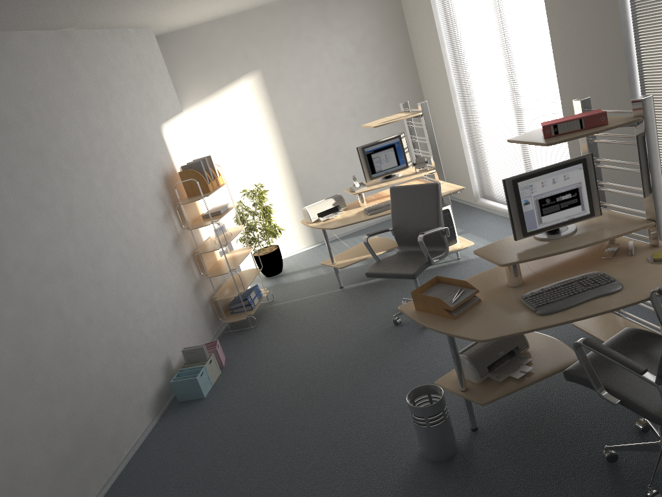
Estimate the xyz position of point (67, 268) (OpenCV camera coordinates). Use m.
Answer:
(-1.81, 0.14, 3.95)

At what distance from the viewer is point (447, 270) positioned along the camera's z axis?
18.4 feet

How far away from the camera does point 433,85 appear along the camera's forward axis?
23.4 ft

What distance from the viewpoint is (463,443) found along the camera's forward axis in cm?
326

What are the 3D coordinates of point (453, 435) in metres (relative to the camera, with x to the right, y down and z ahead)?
(0.68, 1.04, 3.19)

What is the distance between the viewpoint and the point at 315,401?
4113 millimetres

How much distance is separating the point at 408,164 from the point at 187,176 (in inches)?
87.7

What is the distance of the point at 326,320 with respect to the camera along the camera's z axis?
5.34m

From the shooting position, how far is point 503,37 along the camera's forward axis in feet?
18.6

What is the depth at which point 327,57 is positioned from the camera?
7.07 metres

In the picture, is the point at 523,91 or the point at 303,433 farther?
the point at 523,91

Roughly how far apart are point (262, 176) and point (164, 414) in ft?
11.4

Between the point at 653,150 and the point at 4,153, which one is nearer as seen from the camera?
the point at 653,150

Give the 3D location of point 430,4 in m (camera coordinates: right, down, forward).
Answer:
(1.12, -2.75, 6.45)

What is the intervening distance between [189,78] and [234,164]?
1.12 meters

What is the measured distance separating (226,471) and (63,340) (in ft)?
4.50

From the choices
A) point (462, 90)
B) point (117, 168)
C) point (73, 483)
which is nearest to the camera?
point (73, 483)

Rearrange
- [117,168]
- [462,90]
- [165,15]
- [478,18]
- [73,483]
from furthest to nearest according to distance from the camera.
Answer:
[462,90], [478,18], [165,15], [117,168], [73,483]

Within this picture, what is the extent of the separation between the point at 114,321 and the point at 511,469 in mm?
2942

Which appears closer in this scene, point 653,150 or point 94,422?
point 653,150

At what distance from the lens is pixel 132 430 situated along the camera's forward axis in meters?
4.24

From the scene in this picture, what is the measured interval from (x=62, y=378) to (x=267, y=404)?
1.42 metres

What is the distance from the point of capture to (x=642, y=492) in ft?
8.60
